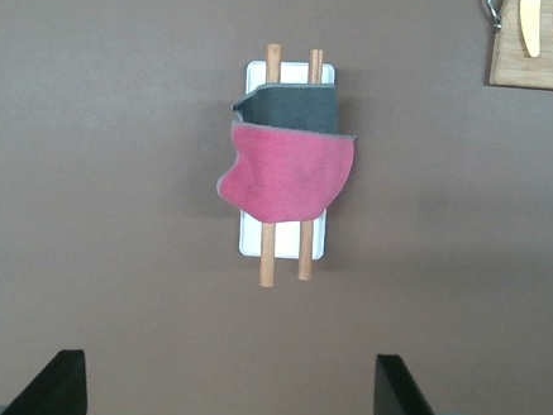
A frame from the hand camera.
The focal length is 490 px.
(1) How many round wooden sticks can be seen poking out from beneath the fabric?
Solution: There are two wooden sticks.
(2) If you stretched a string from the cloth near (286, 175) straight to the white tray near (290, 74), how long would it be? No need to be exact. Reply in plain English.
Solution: ~167 mm
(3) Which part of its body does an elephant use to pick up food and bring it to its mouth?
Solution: An elephant uses its trunk to pick up food.
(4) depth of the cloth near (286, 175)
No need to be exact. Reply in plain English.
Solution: 487 mm from the camera.
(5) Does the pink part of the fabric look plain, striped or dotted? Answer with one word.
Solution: Plain
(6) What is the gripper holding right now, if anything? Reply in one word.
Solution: Nothing
